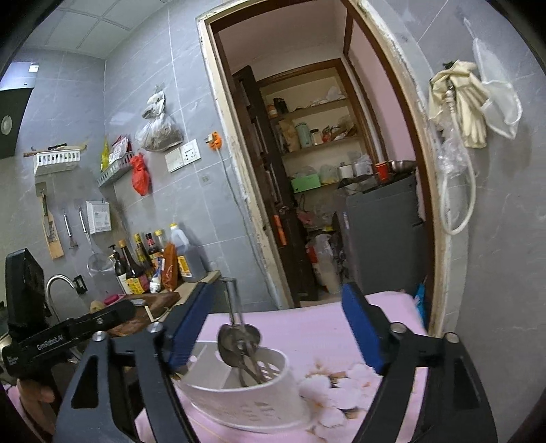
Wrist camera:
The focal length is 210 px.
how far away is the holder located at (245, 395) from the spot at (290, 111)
About 2124 millimetres.
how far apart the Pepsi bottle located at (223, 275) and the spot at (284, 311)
Not in the image.
